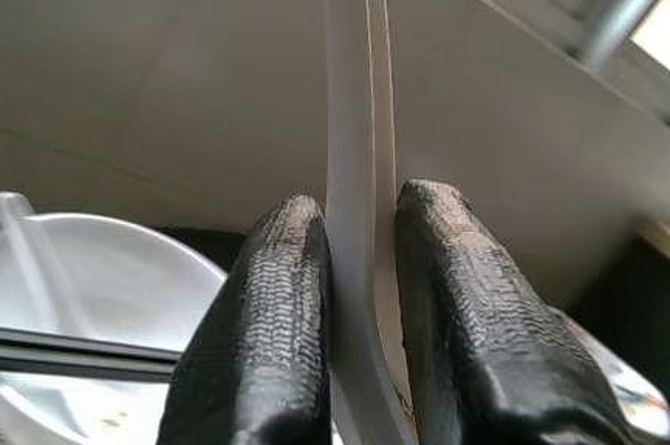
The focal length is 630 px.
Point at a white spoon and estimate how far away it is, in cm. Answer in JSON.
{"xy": [355, 36], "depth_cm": 9.0}
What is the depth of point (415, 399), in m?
0.074
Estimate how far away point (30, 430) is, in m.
0.209
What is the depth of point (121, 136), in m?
0.432
